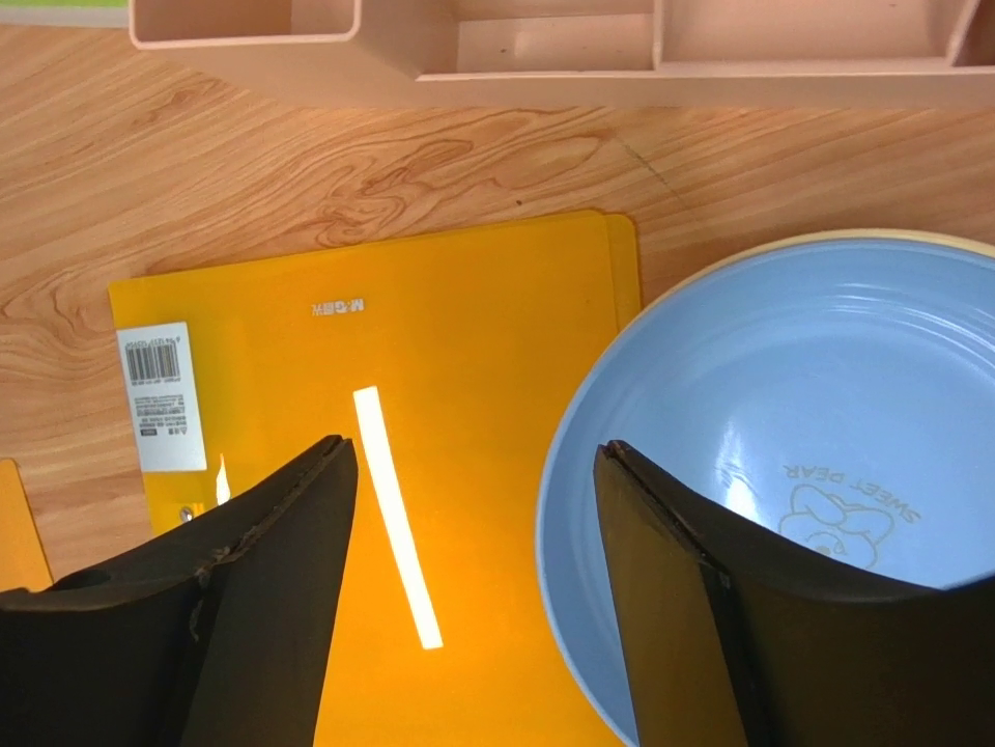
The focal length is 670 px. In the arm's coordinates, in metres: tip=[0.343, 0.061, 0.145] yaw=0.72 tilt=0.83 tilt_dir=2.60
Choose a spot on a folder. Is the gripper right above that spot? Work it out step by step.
Folder: at (487, 359)
Going straight down, the gripper lands at: (574, 381)
Gap right in the picture ≈ -0.037 m
Gap up in the picture ≈ 0.008 m
Picture right, in the arm's axes = (cos(yaw), sin(yaw)) = (cos(0.72), sin(0.72)) = (0.752, 0.659)
Picture up, in the arm's axes = (-sin(yaw), cos(yaw)) = (-0.659, 0.752)
Move = gap right * picture right + gap up * picture up = -0.037 * (0.752, 0.659) + 0.008 * (-0.659, 0.752) = (-0.033, -0.018) m
Goal = tip + move = (0.343, 0.061) + (-0.033, -0.018) = (0.310, 0.043) m
Length of the move = sqrt((-0.033)^2 + (-0.018)^2) = 0.038 m
Lined up (within 0.02 m)? 0.038 >= 0.02, so no
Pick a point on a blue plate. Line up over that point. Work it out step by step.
Blue plate: at (877, 405)
Going straight down, the gripper lands at: (574, 381)
Gap right in the picture ≈ 0.106 m
Gap up in the picture ≈ -0.004 m
Picture right, in the arm's axes = (cos(yaw), sin(yaw)) = (cos(0.72), sin(0.72)) = (0.752, 0.659)
Picture up, in the arm's axes = (-sin(yaw), cos(yaw)) = (-0.659, 0.752)
Move = gap right * picture right + gap up * picture up = 0.106 * (0.752, 0.659) + (-0.004) * (-0.659, 0.752) = (0.082, 0.067) m
Goal = tip + move = (0.343, 0.061) + (0.082, 0.067) = (0.425, 0.128) m
Length of the move = sqrt(0.082^2 + 0.067^2) = 0.106 m
Lined up before moving (within 0.02 m)? 0.106 >= 0.02, so no
